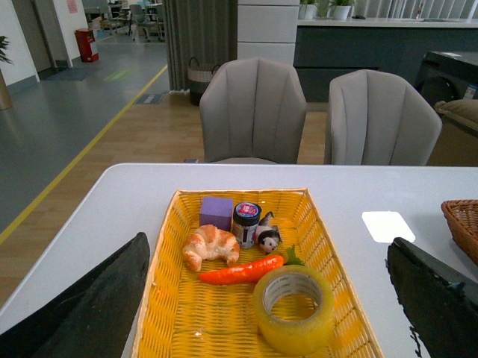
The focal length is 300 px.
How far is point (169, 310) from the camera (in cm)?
42.0
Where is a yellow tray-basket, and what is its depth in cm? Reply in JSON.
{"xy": [191, 317], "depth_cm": 42.9}
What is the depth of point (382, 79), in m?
1.14
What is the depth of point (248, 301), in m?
0.46
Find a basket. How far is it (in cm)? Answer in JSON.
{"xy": [460, 212], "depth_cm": 59.8}
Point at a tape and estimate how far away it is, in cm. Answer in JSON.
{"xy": [302, 337], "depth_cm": 36.0}
